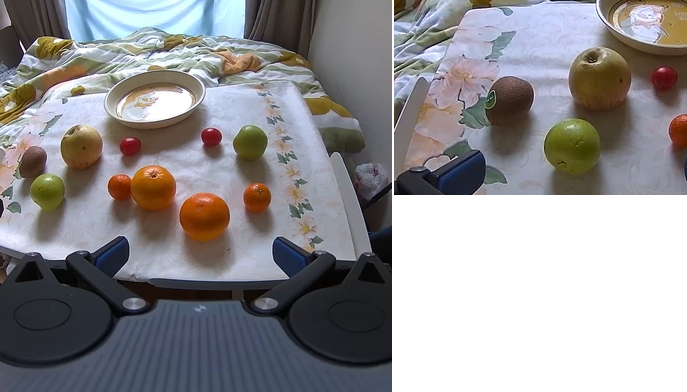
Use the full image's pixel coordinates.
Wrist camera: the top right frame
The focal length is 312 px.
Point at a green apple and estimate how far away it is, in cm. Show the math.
Location: (572, 145)
Endpoints: (543, 146), (600, 146)
Apparent span = 600 − 543 = 57 px
Actual span ≈ 5.1 cm
Depth = focal length × actual span / apparent span = 312 × 5.1 / 57 = 27.9 cm
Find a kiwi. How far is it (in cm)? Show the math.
Location: (510, 100)
Endpoints: (500, 126), (517, 77)
Apparent span = √((517 − 500)² + (126 − 77)²) = 52 px
Actual span ≈ 5.6 cm
Depth = focal length × actual span / apparent span = 312 × 5.6 / 52 = 33.6 cm
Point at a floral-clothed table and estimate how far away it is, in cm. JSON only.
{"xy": [626, 191], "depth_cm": 28.0}
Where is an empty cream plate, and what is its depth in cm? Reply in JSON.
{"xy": [660, 20], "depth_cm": 46.3}
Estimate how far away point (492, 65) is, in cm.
40.9
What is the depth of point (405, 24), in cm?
83.1
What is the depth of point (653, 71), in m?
0.37
